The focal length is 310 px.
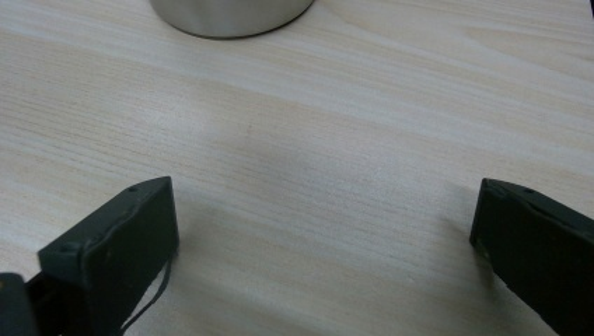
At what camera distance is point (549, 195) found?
0.338ft

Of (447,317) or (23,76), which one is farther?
(23,76)

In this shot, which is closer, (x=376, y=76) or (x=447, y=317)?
(x=447, y=317)

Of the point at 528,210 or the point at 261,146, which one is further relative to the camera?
the point at 261,146

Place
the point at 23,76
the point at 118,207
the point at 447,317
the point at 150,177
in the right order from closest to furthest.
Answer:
the point at 118,207
the point at 447,317
the point at 150,177
the point at 23,76

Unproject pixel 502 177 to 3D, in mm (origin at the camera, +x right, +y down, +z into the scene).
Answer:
(72, 3, 106)

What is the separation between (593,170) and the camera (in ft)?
0.350

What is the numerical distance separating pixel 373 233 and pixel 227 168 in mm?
54

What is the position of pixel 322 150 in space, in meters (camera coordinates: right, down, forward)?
(0.010, -0.006, 0.111)

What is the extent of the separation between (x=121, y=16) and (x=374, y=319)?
0.554 feet

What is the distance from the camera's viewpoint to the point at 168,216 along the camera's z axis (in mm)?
78

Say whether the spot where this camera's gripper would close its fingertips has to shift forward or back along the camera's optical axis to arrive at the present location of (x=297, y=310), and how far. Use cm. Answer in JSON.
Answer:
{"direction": "back", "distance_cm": 2.5}

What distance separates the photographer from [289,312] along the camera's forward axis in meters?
0.087

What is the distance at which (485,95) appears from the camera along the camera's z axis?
0.122 m

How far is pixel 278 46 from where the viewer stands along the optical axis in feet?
0.442

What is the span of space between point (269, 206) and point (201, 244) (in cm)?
2.5

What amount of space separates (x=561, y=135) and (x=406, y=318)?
0.300 feet

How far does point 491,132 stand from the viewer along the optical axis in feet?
0.374

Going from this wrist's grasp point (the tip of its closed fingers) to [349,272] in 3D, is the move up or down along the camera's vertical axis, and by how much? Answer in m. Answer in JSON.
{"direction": "down", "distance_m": 0.025}

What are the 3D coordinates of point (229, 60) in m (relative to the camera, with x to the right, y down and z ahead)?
(-0.029, -0.046, 0.131)

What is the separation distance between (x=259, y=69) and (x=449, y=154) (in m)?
0.082

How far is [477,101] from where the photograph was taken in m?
0.120

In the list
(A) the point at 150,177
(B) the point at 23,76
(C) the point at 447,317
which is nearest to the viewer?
(C) the point at 447,317

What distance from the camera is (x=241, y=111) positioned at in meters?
0.119

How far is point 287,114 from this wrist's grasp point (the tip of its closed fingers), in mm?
31

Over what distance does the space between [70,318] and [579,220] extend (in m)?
0.099

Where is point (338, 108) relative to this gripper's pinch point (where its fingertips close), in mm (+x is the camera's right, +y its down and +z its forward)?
(8, -30, 7)
